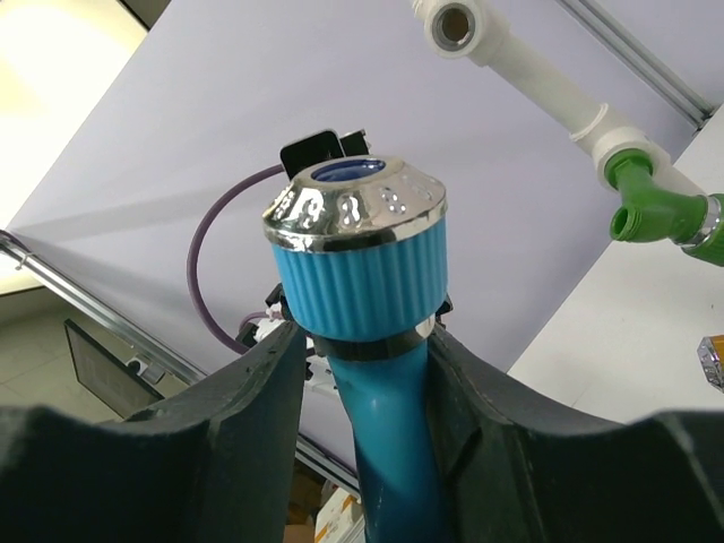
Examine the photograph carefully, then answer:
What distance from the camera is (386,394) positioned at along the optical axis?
0.113 metres

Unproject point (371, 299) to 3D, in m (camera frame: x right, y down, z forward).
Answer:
(0.002, 0.005, 0.100)

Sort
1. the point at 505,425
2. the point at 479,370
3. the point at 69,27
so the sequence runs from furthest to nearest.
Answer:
the point at 69,27
the point at 479,370
the point at 505,425

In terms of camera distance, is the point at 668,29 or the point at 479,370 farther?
the point at 668,29

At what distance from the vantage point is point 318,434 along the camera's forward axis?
2.932 ft

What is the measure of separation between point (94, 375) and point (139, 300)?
0.155 metres

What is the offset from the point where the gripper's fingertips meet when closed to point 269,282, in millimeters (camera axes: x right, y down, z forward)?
(-180, -8, 704)

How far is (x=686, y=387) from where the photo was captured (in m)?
0.491

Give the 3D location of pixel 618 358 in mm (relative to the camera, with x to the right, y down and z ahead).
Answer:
(355, 113, 610)

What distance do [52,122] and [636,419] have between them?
2.811 m

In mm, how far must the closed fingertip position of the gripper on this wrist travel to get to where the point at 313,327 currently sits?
41

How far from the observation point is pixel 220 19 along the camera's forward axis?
2.564 feet

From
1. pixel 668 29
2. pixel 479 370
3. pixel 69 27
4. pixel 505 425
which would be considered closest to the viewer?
pixel 505 425

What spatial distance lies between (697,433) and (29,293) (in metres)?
4.236

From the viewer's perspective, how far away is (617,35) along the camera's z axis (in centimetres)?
82.4

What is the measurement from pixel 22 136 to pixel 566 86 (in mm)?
2703

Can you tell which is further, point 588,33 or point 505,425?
point 588,33

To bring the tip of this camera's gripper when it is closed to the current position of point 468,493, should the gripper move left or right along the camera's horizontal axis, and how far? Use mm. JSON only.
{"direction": "right", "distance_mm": 20}

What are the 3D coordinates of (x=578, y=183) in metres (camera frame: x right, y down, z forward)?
(0.416, -0.180, 0.847)

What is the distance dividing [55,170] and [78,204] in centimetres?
7.2

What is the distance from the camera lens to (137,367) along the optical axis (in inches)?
32.56

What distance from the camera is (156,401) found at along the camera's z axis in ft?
2.380

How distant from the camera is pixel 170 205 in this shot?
0.829 meters

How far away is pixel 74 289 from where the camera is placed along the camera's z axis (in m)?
0.830

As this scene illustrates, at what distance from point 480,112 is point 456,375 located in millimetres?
821

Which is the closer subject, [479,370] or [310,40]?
[479,370]

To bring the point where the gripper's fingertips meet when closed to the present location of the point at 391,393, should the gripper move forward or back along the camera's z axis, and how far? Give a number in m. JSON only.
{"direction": "back", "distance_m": 0.036}
